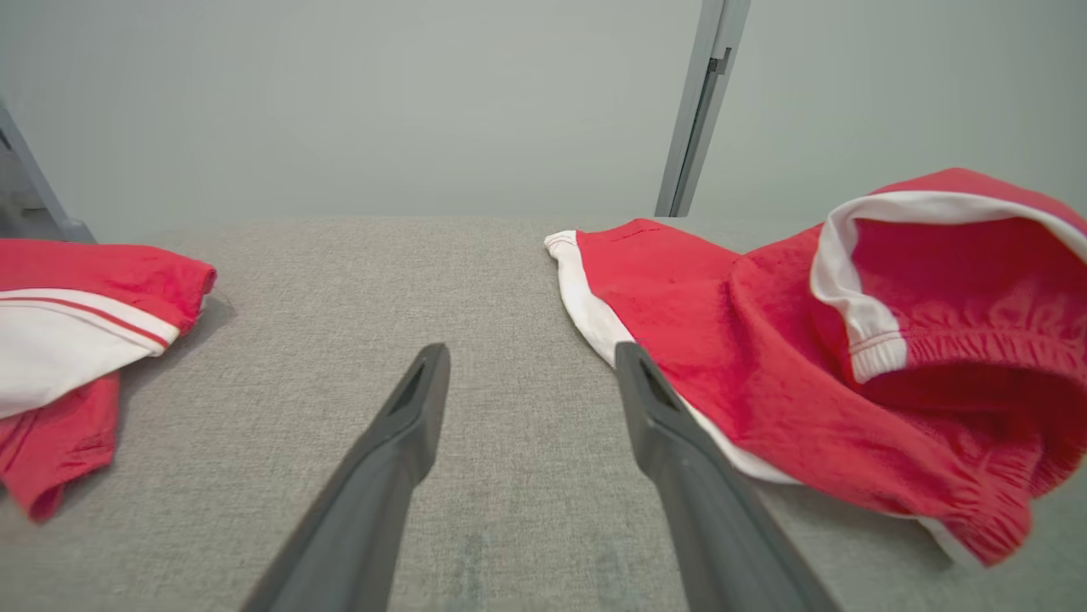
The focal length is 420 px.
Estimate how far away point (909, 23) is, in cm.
57.7
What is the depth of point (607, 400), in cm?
20.6
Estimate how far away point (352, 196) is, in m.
0.649
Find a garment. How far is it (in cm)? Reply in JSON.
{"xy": [866, 349], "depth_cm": 18.5}
